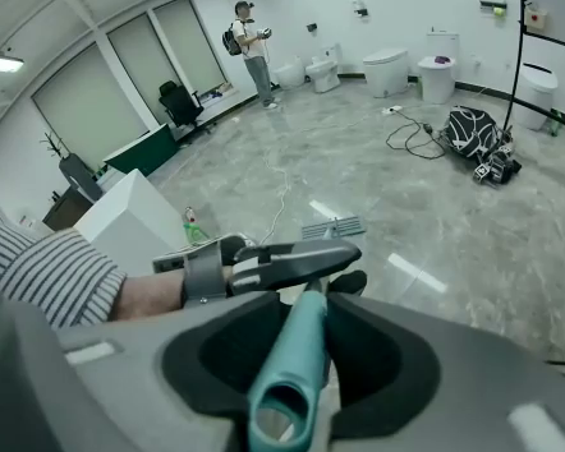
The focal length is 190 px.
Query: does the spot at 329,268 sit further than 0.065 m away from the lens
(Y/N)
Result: Y
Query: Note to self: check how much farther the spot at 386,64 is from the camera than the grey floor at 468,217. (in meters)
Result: 0.76 m
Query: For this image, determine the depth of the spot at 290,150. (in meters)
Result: 1.71 m
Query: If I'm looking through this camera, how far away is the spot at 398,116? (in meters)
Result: 1.46 m
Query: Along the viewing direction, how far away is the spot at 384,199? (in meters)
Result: 1.00 m
